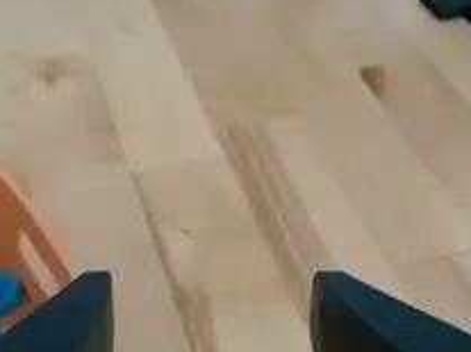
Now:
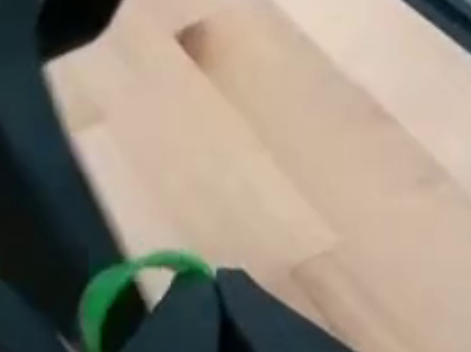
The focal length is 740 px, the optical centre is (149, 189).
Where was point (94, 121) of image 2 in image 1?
[287, 113]
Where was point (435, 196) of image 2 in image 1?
out of view
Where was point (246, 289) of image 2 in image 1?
on the gripper
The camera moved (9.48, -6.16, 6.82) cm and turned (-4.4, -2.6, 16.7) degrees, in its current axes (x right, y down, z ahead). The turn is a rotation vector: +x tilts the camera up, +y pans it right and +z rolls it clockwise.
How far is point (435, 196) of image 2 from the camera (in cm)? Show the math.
Same point in image 1: out of view, so can't triangulate
Depth ≈ 25.1 cm
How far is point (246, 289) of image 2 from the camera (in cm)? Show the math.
Same point in image 1: it moves with the camera, so can't triangulate
Depth ≈ 9.8 cm
